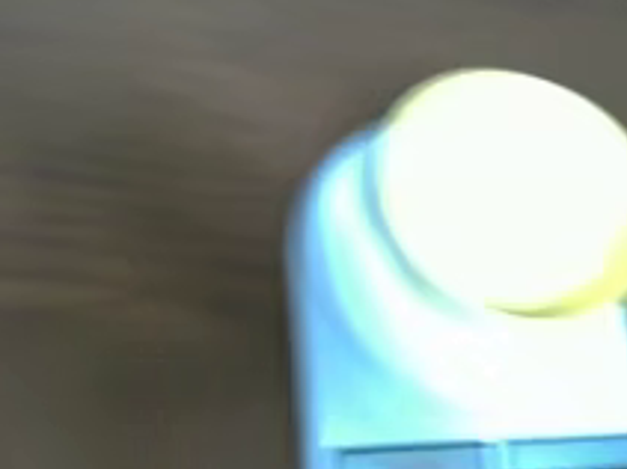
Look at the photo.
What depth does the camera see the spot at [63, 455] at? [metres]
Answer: 0.390 meters
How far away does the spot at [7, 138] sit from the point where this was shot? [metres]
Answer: 0.456 meters
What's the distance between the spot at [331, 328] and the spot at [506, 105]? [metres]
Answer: 0.121 meters
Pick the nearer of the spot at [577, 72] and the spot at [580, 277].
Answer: the spot at [580, 277]
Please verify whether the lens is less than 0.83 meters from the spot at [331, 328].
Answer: yes
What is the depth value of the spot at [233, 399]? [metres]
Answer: 0.411 meters
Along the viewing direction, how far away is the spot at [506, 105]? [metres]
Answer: 0.414 meters
